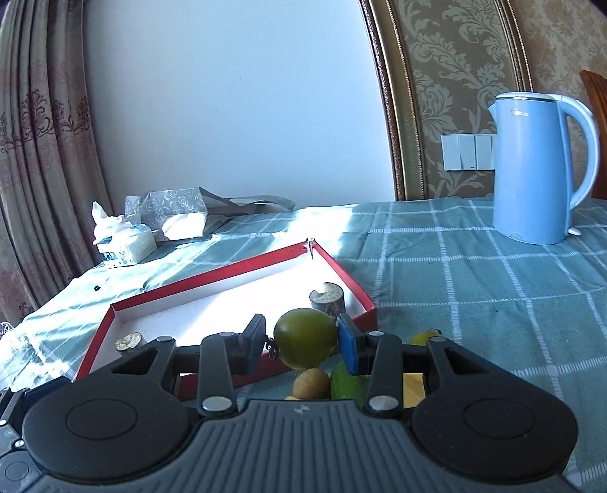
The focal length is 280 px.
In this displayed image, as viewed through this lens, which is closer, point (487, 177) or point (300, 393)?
point (300, 393)

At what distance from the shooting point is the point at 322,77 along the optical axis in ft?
2.103

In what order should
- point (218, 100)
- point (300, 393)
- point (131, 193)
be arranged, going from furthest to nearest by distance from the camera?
1. point (131, 193)
2. point (218, 100)
3. point (300, 393)

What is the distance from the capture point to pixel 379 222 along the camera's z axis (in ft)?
1.685

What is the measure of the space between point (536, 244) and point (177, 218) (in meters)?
0.735

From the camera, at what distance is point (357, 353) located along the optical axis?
9.4 centimetres

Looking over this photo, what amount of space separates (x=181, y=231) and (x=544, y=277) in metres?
0.705

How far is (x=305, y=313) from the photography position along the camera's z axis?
5.15 inches

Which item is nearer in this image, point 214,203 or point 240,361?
point 240,361

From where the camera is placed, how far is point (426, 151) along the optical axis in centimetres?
60.7

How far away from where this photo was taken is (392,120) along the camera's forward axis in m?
0.589

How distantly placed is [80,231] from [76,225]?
1.45 inches

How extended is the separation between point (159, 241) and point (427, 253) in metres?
0.598

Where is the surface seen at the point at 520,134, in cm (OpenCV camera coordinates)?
(32.3, -17.4, 29.8)

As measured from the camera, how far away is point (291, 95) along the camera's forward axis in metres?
0.699

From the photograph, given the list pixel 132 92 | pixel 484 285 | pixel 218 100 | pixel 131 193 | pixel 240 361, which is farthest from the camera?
pixel 131 193

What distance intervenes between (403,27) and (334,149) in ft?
1.256

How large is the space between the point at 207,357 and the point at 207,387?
0.051 feet

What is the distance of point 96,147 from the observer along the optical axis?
1032mm

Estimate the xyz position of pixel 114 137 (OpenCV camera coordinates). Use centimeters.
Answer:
(-82.6, -51.1, 98.0)

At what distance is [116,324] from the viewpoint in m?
0.333

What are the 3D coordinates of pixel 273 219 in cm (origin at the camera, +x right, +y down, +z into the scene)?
(-6.3, -7.7, 65.6)
